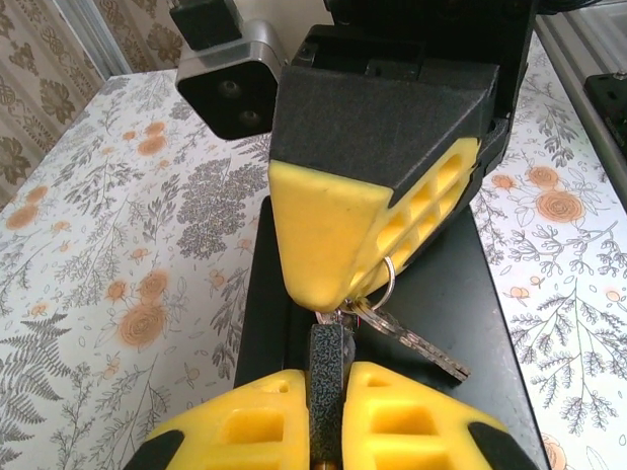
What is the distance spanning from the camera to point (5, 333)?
382mm

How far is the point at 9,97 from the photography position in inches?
21.92

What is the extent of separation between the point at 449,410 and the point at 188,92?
147 mm

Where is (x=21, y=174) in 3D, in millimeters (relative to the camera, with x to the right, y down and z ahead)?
(-422, -87, 569)

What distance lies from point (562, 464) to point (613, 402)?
5.6cm

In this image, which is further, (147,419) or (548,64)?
(548,64)

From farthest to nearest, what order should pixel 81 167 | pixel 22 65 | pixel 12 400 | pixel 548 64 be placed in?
pixel 22 65, pixel 81 167, pixel 548 64, pixel 12 400

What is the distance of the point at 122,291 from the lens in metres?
0.391

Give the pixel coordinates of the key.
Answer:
(420,345)

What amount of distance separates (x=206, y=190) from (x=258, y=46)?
0.337 m

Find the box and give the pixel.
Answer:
[466,297]

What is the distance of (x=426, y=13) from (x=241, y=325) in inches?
11.47

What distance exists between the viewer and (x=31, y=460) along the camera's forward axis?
0.986ft

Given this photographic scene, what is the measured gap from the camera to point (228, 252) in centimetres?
39.8

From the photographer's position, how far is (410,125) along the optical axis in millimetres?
94

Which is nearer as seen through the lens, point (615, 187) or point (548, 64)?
point (615, 187)

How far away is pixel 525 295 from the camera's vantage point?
31.5cm

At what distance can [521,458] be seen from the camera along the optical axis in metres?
0.054

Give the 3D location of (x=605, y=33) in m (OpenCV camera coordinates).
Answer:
(0.392, -0.270, 0.524)

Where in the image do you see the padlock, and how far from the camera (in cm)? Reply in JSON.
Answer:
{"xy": [327, 353], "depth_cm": 8.4}
